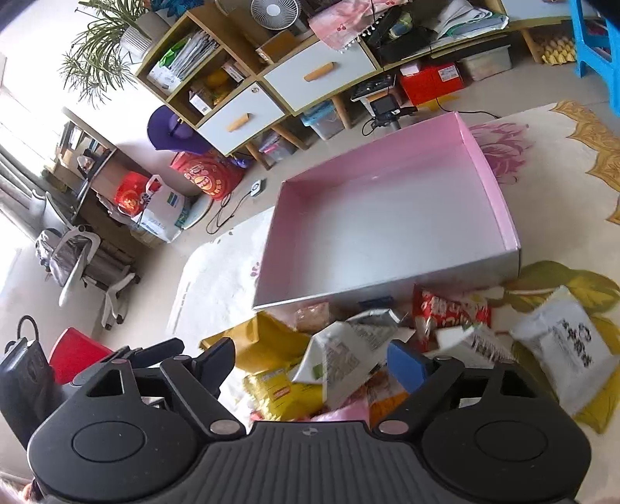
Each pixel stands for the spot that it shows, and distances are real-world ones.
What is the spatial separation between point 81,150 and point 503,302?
2.462m

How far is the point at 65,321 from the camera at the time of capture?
5.325 ft

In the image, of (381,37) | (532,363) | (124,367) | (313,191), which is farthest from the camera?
(381,37)

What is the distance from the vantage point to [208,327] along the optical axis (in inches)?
16.65

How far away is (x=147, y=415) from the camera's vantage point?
0.053 metres

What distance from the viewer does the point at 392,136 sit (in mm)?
307

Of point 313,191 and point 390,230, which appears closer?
point 390,230

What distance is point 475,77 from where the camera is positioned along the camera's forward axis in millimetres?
760

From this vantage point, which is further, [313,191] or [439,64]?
[439,64]

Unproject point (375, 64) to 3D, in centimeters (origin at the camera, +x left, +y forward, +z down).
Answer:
(-22.2, 79.4, -73.1)

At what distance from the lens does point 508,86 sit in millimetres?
670

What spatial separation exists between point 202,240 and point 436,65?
1.345 meters

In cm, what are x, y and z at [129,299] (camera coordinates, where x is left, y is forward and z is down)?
(135.8, 184.0, 18.7)

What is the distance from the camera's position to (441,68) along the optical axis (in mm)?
753

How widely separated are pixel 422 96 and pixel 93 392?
1.164m

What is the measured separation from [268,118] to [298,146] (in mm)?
205

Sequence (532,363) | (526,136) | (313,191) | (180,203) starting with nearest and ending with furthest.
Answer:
1. (532,363)
2. (526,136)
3. (313,191)
4. (180,203)

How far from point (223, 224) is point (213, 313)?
99.6 cm

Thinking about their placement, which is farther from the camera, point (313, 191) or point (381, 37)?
point (381, 37)

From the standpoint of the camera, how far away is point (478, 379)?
0.248 ft

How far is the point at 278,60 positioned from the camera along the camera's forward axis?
815mm

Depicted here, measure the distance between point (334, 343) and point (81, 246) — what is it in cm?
216.3

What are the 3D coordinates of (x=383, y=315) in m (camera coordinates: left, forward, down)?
(-0.054, 0.214, 0.032)
